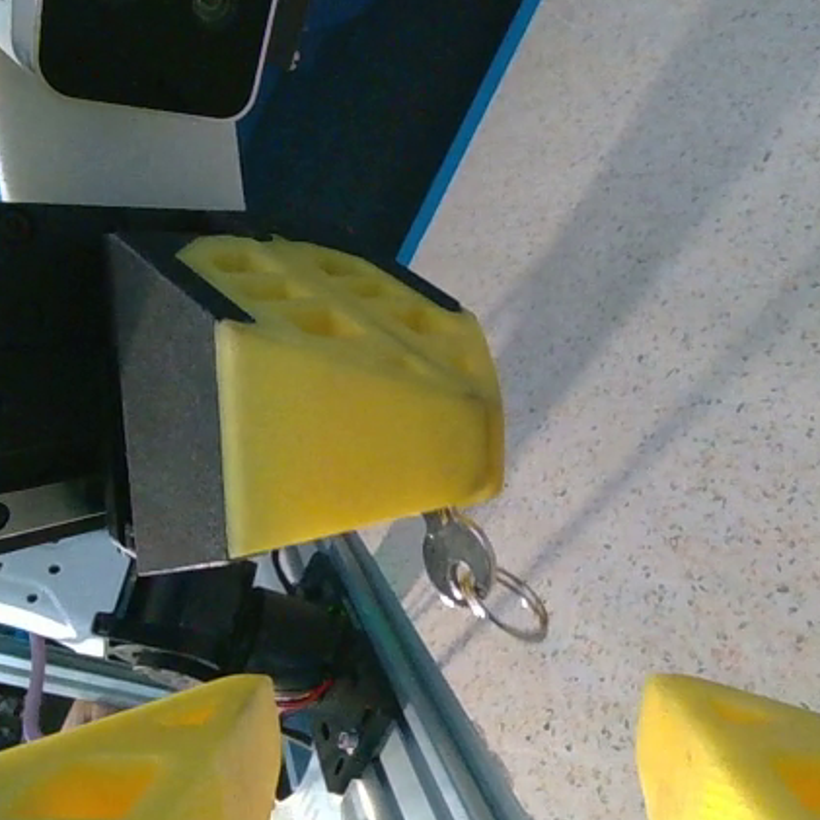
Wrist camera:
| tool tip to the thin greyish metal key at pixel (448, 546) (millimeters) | 351 |
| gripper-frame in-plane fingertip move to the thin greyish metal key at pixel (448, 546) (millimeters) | 1 to the left / 185 down |
